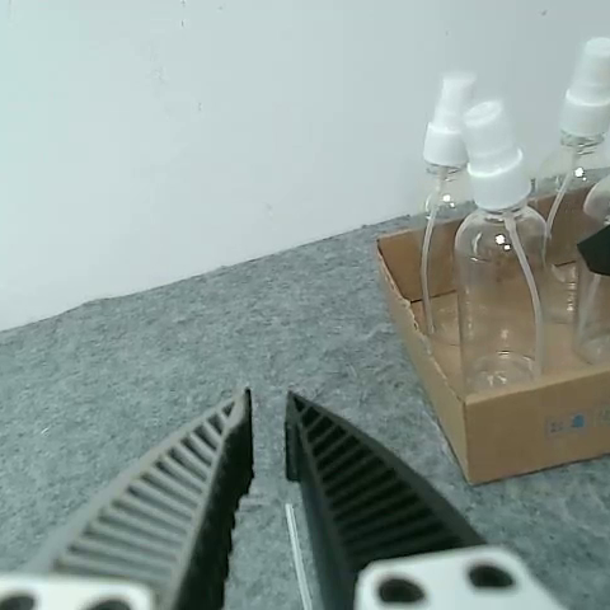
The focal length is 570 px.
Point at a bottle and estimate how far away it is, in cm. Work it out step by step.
Pixel: (500, 238)
Endpoints: (455, 247), (543, 247)
Apparent span = 543 − 455 = 88 px
Real span ≈ 4.0 cm
Depth = focal length × real span / apparent span = 570 × 4.0 / 88 = 25.9 cm
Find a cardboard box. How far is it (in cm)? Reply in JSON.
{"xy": [585, 412], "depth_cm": 23.7}
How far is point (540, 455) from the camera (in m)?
0.248
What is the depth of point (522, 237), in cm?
25.2
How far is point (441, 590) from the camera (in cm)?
7.1
